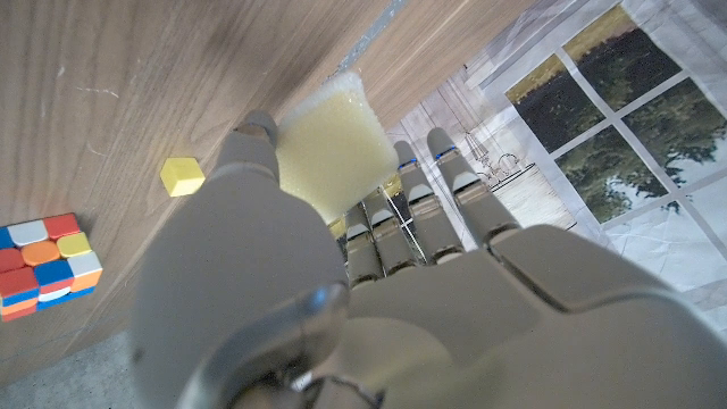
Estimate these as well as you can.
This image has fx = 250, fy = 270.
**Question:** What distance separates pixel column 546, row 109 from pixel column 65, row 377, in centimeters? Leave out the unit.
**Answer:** 113.7

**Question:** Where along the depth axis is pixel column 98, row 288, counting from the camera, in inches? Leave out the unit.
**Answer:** 15.1

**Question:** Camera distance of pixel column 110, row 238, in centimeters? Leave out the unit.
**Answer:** 29.3

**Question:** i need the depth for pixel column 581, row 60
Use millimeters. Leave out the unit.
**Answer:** 377

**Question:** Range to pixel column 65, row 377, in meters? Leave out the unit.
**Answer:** 0.603

